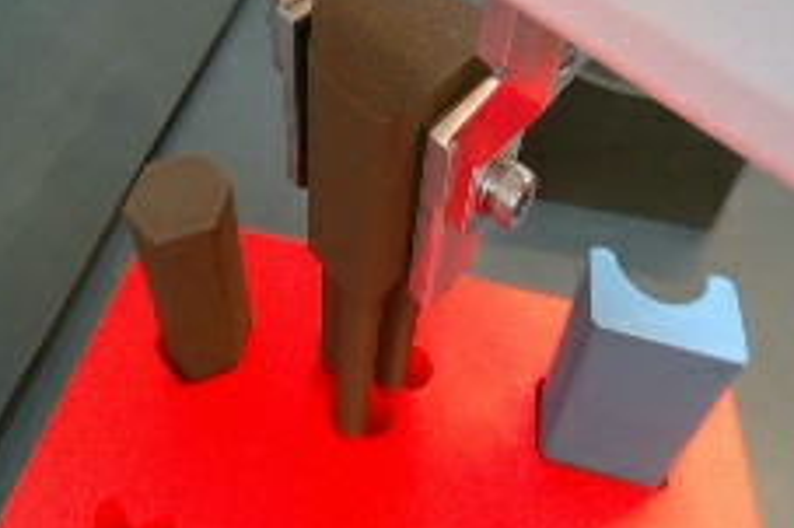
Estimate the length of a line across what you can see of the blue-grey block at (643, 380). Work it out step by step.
Actual size ≈ 5.0 cm
Opposite edges: (618, 478), (663, 305)
Apparent size = √((663 − 618)² + (478 − 305)²) = 179 px
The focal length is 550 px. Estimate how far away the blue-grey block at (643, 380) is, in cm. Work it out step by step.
Depth = focal length × actual size ÷ apparent size = 550 × 5.0 ÷ 179 = 15.4 cm
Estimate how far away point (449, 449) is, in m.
0.181
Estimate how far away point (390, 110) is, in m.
0.117
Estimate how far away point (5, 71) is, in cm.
27.3
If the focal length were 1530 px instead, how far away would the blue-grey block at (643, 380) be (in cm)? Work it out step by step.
Depth = focal length × actual size ÷ apparent size = 1530 × 5.0 ÷ 179 = 42.7 cm
